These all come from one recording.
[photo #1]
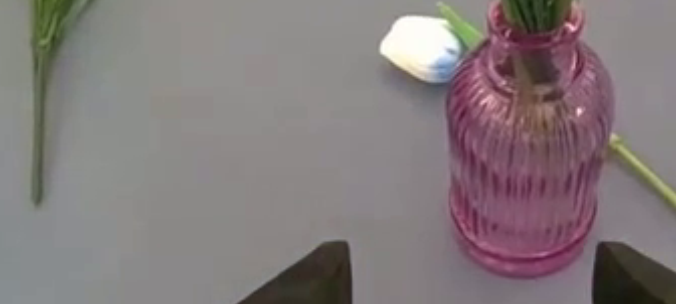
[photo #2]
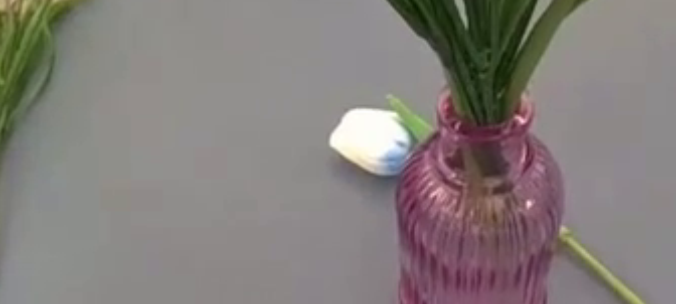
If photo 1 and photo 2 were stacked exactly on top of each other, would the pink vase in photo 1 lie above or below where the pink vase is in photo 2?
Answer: above
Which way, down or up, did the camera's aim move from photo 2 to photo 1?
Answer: down
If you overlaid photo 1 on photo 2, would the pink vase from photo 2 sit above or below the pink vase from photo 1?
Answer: below
